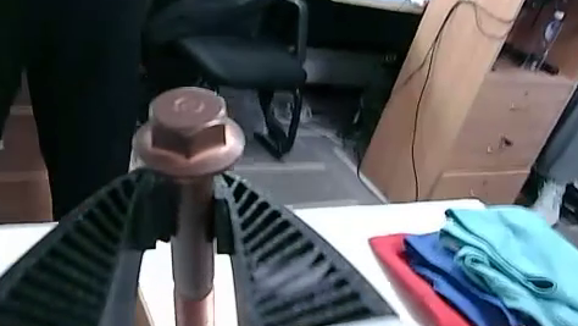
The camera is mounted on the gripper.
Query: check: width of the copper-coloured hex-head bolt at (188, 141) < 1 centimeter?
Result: no
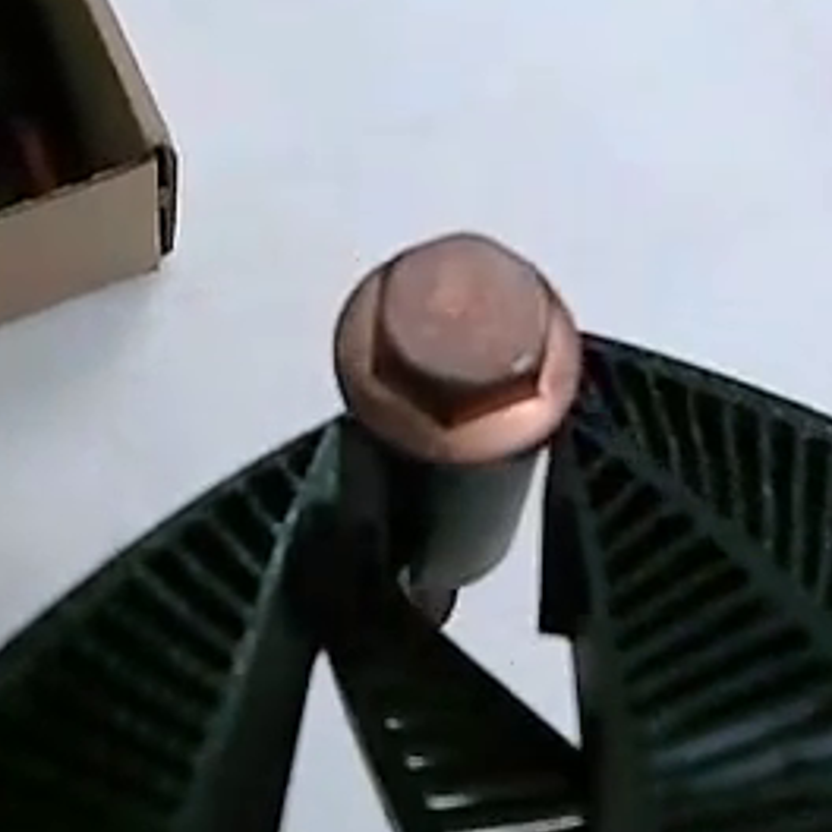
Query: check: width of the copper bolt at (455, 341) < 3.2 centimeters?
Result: yes
